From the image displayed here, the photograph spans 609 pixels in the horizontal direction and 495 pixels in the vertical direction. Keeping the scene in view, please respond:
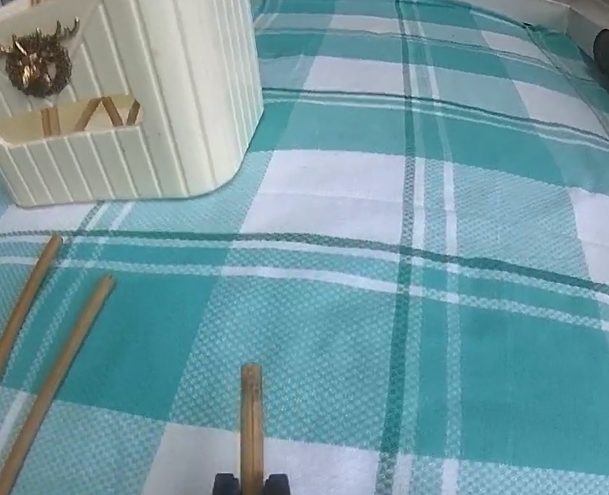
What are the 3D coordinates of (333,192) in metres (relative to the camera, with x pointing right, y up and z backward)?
(0.015, 0.029, -0.235)

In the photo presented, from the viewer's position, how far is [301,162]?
256 mm

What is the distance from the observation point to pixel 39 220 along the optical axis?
23.8cm

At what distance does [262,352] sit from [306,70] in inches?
10.82

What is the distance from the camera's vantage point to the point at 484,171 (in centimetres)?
25.0

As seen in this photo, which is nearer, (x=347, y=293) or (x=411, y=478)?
(x=411, y=478)

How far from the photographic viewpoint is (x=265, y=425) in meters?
0.143

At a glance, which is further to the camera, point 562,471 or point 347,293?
point 347,293

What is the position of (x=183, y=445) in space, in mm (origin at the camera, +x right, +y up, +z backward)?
(-41, -66, -138)

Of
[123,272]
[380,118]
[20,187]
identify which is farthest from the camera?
[380,118]

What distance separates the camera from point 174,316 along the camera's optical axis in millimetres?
179

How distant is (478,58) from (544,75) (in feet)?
0.230

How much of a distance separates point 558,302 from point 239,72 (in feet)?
0.651

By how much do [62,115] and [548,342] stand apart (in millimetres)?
248

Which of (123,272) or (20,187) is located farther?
(20,187)

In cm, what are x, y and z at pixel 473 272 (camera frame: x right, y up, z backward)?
(7.6, -0.8, -19.3)

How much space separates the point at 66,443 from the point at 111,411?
0.022m

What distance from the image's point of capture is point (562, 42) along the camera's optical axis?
49.6 centimetres

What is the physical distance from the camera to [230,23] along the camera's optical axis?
21.8cm

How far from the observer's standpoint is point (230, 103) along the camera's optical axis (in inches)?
9.13

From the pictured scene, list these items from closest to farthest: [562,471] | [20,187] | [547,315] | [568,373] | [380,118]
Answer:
[562,471] < [568,373] < [547,315] < [20,187] < [380,118]

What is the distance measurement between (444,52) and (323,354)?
1.201ft

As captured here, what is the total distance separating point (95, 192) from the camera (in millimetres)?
237
